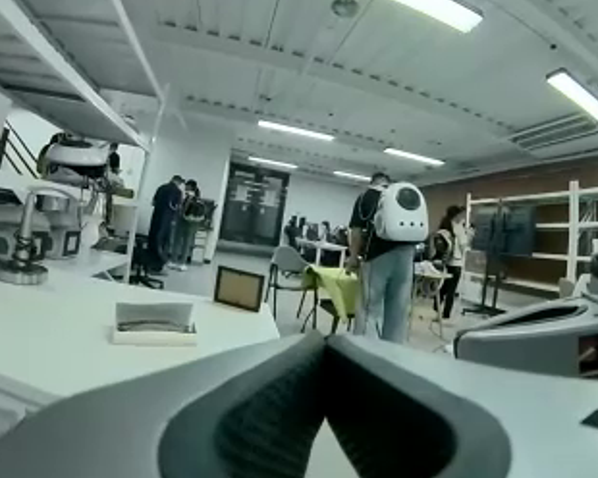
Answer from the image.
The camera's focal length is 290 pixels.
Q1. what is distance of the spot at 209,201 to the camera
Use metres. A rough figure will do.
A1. 4.80 m

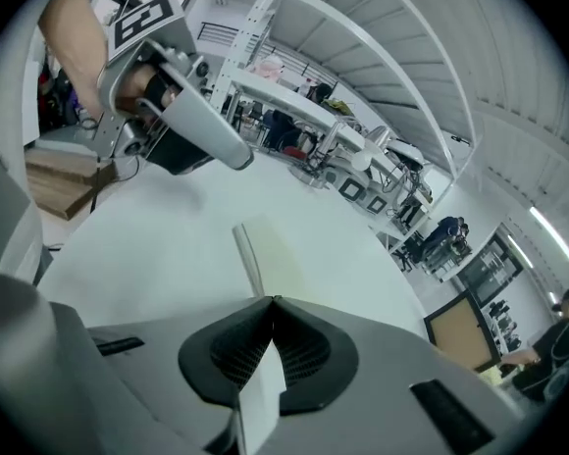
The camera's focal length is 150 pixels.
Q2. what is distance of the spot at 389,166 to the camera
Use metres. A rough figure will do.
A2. 0.73 m

